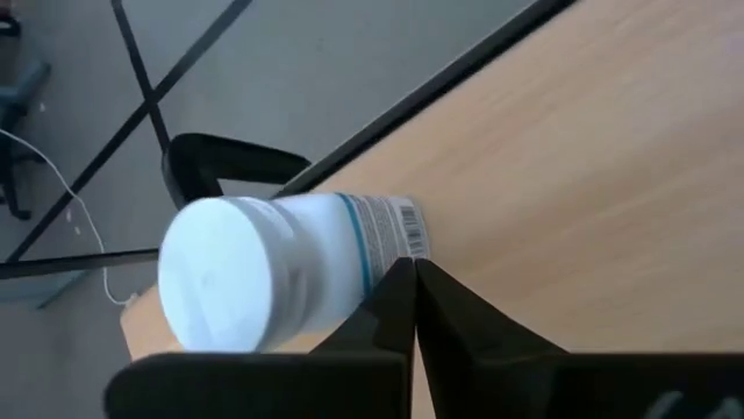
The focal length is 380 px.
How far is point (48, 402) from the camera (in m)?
2.057
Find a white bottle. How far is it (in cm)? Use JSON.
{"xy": [272, 265], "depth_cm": 8.0}
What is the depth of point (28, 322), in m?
2.161
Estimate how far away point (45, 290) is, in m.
2.008
